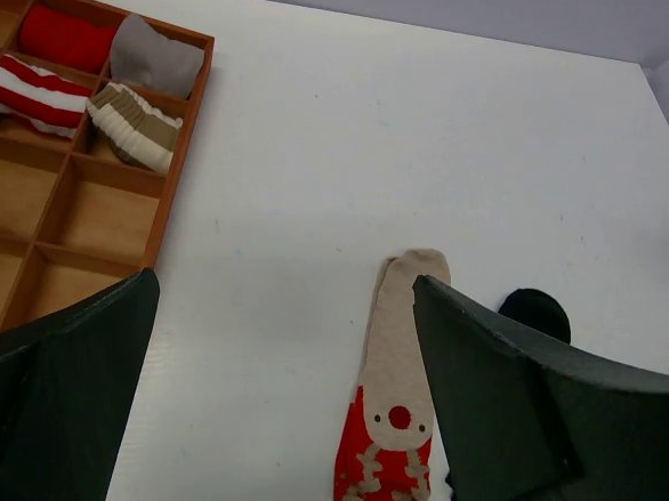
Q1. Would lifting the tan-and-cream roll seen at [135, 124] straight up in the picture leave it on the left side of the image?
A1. yes

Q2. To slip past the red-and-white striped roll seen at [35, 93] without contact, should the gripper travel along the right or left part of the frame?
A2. right

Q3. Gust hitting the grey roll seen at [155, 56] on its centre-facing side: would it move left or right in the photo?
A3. left

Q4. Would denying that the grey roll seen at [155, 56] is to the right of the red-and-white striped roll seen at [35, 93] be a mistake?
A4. yes

